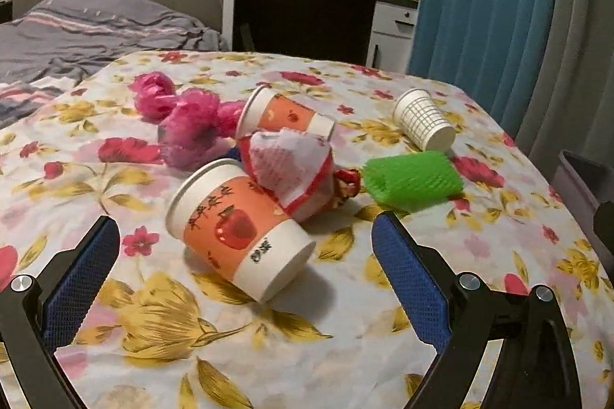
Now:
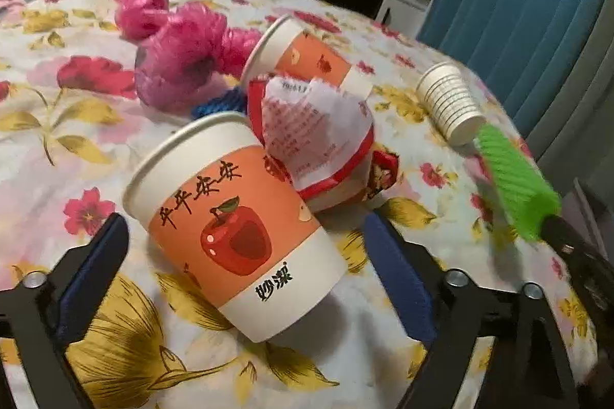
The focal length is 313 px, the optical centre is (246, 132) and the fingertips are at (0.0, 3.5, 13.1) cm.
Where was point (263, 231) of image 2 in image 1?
[250, 222]
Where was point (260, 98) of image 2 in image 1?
[247, 148]
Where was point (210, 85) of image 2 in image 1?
[216, 147]
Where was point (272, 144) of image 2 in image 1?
[262, 178]
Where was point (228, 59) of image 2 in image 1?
[225, 126]
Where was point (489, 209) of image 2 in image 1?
[465, 199]
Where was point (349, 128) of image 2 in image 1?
[310, 157]
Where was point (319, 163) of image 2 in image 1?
[295, 185]
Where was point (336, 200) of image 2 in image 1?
[313, 210]
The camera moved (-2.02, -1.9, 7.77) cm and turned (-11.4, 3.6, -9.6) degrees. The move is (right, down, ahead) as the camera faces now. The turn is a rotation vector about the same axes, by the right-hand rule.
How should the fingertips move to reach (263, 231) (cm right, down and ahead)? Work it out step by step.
In image 1: (250, 222)
Lens distortion: small
With the camera's turn undone = (250, 222) rotated by (11.4, -3.6, 9.6) degrees = (221, 156)
Shift in y = 156 - 231 = -75 px
Pixels from centre = 156 - 132 = 24 px
Depth = (focal length * move down - pixels from centre * move ahead) / shift = (313 * (-1.9) - 24 * 7.77) / (-75) = (-594.7 - 186.48) / (-75) = -781.18 / (-75) = 10.4 cm
Right of the camera = (x - centre x) * depth / focal length = (263 - 246) * 10.4 / 313 = 0.6 cm
Down from the camera = (y - centre y) * depth / focal length = (231 - 132) * 10.4 / 313 = 3.3 cm
Offset = (right, down, depth) - fingertips = (0.6, 3.3, 10.4) - (0.0, 3.5, 13.1) = (0.6, -0.2, -2.7) cm
Is that point where the fingertips would close? maybe
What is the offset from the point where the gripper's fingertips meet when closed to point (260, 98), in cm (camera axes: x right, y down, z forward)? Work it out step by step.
In image 1: (247, 148)
Lens distortion: small
With the camera's turn undone = (247, 148) rotated by (11.4, -3.6, 9.6) degrees = (230, 84)
Shift in x = 230 - 260 = -30 px
Pixels from centre = 230 - 246 = -16 px
Depth = (focal length * move right - pixels from centre * move ahead) / shift = (313 * (-2.02) - (-16) * 7.77) / (-30) = (-632.26 - (-124.32)) / (-30) = -507.94 / (-30) = 16.9 cm
Right of the camera = (x - centre x) * depth / focal length = (260 - 246) * 16.9 / 313 = 0.8 cm
Down from the camera = (y - centre y) * depth / focal length = (98 - 132) * 16.9 / 313 = -1.8 cm
Offset = (right, down, depth) - fingertips = (0.8, -1.8, 16.9) - (0.0, 3.5, 13.1) = (0.8, -5.3, 3.8) cm
Is that point where the fingertips would close? no
